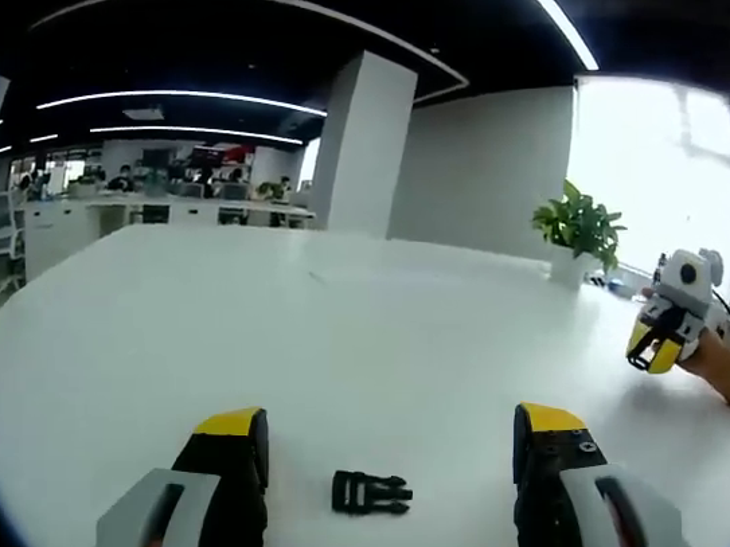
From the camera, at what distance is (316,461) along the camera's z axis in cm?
10.6

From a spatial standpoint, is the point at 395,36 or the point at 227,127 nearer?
the point at 395,36

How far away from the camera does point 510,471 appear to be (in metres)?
0.102

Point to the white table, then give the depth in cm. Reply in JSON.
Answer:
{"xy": [343, 331], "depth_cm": 24.4}

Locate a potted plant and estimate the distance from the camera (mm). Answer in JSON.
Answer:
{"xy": [581, 229], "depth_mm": 752}

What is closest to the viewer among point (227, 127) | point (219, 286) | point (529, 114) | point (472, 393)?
point (472, 393)

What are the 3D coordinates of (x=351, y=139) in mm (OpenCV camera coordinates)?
(-142, -1283, 2507)

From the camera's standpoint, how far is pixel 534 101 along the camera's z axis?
7.115ft

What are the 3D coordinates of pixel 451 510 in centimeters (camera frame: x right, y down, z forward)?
(3.4, 9.7, 8.3)

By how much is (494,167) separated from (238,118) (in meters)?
4.857

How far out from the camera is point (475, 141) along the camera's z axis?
9.402 feet

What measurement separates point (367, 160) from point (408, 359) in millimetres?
2707

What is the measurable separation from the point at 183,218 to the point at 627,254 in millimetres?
3391

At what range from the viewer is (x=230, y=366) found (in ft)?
0.539

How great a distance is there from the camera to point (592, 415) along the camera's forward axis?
0.140m

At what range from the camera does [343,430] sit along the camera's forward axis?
129 mm

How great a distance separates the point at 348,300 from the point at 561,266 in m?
0.844

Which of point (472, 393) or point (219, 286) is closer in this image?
point (472, 393)

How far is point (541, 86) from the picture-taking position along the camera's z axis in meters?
2.076
